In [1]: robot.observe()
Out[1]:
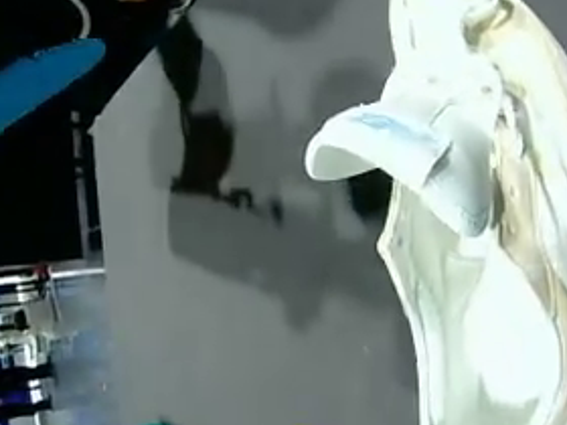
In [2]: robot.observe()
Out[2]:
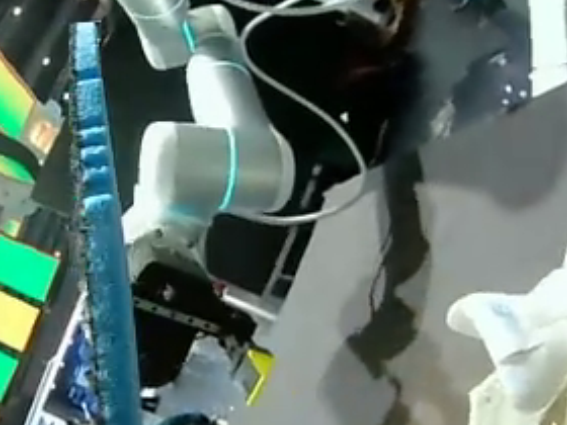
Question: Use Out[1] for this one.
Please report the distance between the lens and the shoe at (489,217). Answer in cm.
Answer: 13.9 centimetres

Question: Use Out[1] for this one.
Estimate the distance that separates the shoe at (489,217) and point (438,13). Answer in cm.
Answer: 11.2 centimetres

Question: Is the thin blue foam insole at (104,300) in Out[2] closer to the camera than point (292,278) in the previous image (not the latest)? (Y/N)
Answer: Y

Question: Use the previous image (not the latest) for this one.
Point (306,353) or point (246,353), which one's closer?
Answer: point (306,353)

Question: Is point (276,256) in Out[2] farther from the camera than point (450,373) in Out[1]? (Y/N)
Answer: Y

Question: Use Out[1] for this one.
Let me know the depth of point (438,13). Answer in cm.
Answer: 19.0 centimetres

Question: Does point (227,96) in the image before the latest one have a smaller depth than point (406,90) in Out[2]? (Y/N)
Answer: Y

